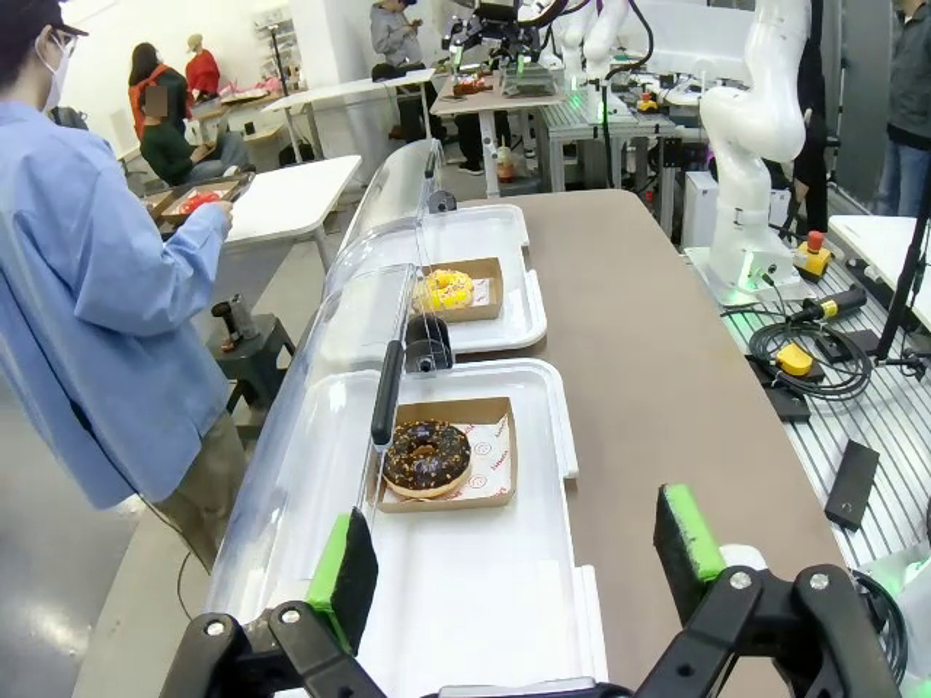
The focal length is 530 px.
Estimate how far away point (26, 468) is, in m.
1.831
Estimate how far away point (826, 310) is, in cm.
83.7
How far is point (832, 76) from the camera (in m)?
2.759
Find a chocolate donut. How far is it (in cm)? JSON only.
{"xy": [428, 454], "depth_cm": 51.8}
